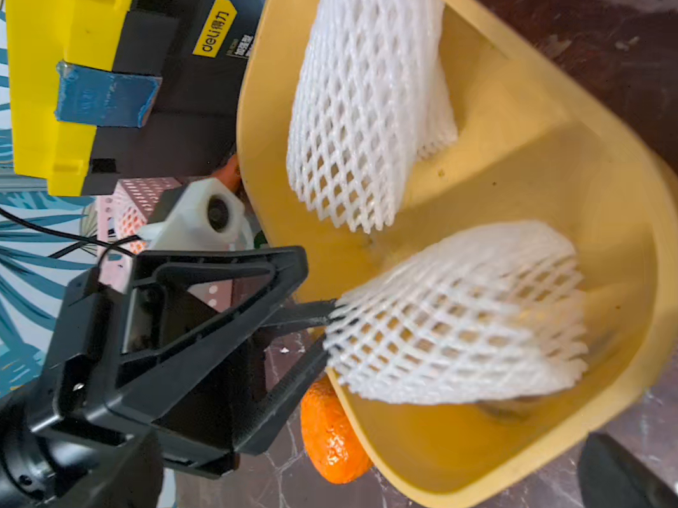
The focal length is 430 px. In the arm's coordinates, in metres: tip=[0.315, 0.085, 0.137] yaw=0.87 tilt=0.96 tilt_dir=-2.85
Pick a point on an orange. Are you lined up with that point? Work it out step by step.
Orange: at (336, 454)
Spot straight below the gripper: (562, 367)
Offset right in the image: about -0.138 m
Offset up in the image: about -0.083 m
Image right, in the arm's axes = (cos(yaw), sin(yaw)) = (cos(0.87), sin(0.87)) = (0.645, 0.764)
Image up, in the arm's axes = (-sin(yaw), cos(yaw)) = (-0.764, 0.645)
Move = offset right * image right + offset up * image up = -0.138 * (0.645, 0.764) + (-0.083) * (-0.764, 0.645) = (-0.026, -0.159) m
Target = tip + move = (0.315, 0.085) + (-0.026, -0.159) = (0.289, -0.074) m
Length of the move = sqrt((-0.026)^2 + (-0.159)^2) = 0.161 m
Lined up (within 0.02 m)? 0.161 >= 0.02, so no
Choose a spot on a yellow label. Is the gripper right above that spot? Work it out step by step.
Yellow label: at (222, 14)
Spot straight below the gripper: (562, 367)
Offset right in the image: about -0.197 m
Offset up in the image: about 0.169 m
Image right, in the arm's axes = (cos(yaw), sin(yaw)) = (cos(0.87), sin(0.87)) = (0.645, 0.764)
Image up, in the arm's axes = (-sin(yaw), cos(yaw)) = (-0.764, 0.645)
Move = offset right * image right + offset up * image up = -0.197 * (0.645, 0.764) + 0.169 * (-0.764, 0.645) = (-0.256, -0.042) m
Target = tip + move = (0.315, 0.085) + (-0.256, -0.042) = (0.059, 0.043) m
Length of the move = sqrt((-0.256)^2 + (-0.042)^2) = 0.259 m
Lined up (within 0.02 m)? 0.259 >= 0.02, so no
